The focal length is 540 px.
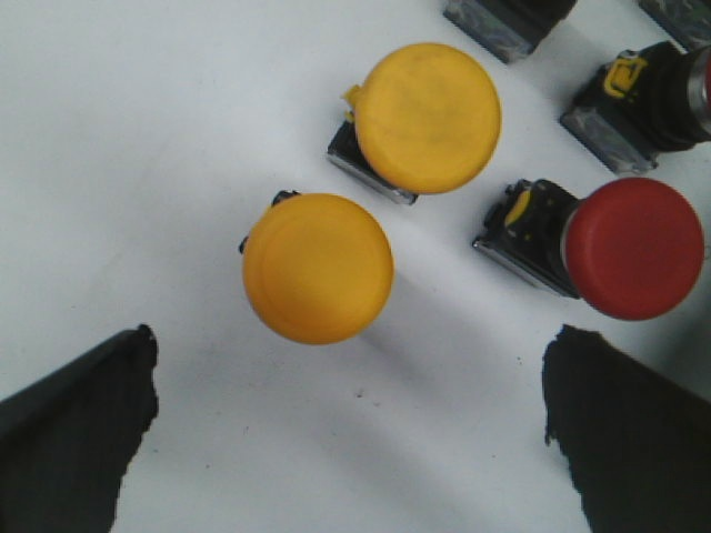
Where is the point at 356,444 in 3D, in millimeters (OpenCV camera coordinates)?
(0, 80, 214)

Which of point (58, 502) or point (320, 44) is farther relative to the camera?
point (320, 44)

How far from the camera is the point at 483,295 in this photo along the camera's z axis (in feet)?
0.713

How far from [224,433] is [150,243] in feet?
0.254

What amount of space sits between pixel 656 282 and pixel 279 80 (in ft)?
0.470

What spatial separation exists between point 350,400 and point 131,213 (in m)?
0.109

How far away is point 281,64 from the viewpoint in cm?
20.6

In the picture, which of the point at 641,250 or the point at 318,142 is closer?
the point at 641,250

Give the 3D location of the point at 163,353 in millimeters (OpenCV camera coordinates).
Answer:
(-72, 42, 205)

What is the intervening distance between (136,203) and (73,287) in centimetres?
3.8

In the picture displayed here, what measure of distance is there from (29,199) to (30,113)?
3.0cm

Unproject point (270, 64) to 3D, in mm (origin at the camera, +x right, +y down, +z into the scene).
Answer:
(-32, -66, 205)

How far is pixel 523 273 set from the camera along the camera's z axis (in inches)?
8.02

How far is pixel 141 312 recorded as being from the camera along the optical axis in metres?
0.204

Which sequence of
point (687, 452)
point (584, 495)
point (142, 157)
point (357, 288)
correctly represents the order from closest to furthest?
point (687, 452)
point (584, 495)
point (357, 288)
point (142, 157)

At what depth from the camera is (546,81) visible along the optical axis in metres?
0.217

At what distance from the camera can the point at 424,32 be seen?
0.211 m

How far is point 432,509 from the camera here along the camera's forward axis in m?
0.219

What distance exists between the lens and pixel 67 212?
7.83 inches

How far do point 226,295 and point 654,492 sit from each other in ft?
0.529

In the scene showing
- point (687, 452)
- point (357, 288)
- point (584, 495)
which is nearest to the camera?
point (687, 452)

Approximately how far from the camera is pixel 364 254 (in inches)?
5.36
